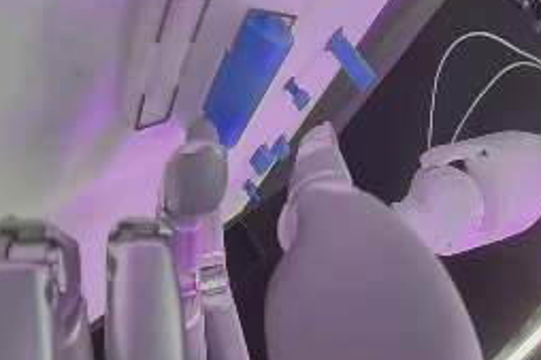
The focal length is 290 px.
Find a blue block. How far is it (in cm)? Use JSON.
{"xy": [263, 43], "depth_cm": 11.3}
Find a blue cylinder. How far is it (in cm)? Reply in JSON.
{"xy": [339, 47], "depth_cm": 20.8}
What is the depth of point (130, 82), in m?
0.11
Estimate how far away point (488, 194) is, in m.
0.27
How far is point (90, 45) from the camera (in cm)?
8.4
